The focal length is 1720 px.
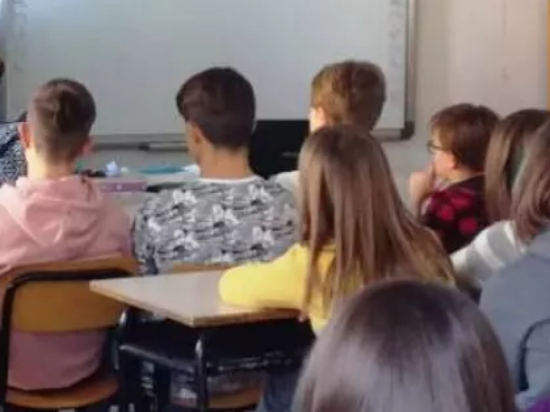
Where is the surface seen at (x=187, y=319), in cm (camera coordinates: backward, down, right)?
(-353, 23, -18)

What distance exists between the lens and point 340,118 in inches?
195

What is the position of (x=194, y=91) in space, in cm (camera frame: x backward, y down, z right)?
(-424, -28, -20)

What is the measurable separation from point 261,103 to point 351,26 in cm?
50

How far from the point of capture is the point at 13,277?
12.9 feet

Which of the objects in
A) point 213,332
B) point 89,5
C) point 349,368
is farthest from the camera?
point 89,5

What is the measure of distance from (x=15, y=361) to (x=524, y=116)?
135 centimetres

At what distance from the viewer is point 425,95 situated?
7.39m

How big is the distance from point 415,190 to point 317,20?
7.44 feet

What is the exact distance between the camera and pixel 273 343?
12.6 ft

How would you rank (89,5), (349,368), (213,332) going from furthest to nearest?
1. (89,5)
2. (213,332)
3. (349,368)

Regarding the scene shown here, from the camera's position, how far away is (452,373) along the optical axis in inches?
58.9

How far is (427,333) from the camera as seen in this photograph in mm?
1506

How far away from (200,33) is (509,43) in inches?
60.2

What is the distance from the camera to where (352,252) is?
10.9 feet

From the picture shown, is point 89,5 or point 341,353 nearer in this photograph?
point 341,353

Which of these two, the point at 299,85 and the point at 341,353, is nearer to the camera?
the point at 341,353

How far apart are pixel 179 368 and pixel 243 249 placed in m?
0.41

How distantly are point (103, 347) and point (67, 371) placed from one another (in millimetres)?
111

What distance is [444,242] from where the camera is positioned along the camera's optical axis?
4.18m

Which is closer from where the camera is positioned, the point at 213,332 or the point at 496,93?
the point at 213,332

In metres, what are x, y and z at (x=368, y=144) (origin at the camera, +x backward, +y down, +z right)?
(-3.37, -0.12, 0.18)

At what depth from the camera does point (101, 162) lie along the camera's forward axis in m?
6.61
